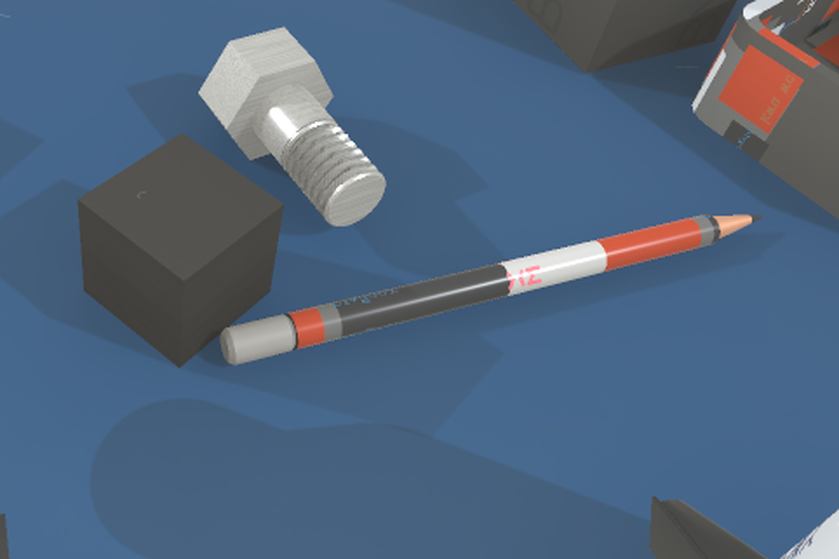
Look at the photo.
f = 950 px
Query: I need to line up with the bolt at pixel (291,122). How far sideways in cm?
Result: left 0.8
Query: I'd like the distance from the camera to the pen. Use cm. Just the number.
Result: 20.0
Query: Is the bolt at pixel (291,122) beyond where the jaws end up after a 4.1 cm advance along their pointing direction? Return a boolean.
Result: True
